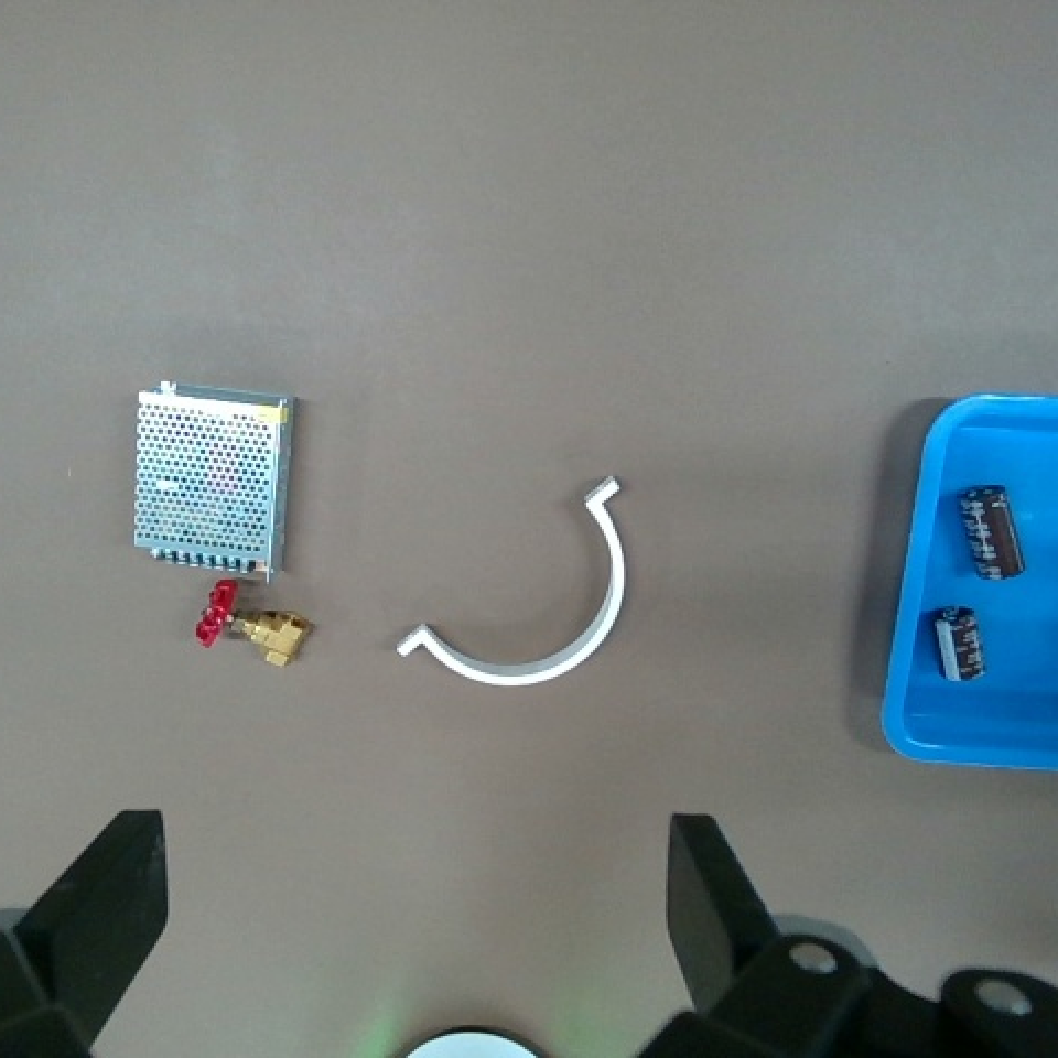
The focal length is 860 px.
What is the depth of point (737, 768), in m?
0.655
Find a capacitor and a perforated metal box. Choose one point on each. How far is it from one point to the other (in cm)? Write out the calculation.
Capacitor: at (988, 527), depth ≈ 58.2 cm
Perforated metal box: at (210, 446), depth ≈ 58.7 cm
Offset across the image ≈ 53.8 cm
Depth offset = 58.7 - 58.2 = 0.5 cm
Straight-line distance = sqrt(offset across the image^2 + depth offset^2) = sqrt(53.8^2 + 0.5^2) = 53.8 cm
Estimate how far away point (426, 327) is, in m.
0.599
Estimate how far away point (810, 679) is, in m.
0.638
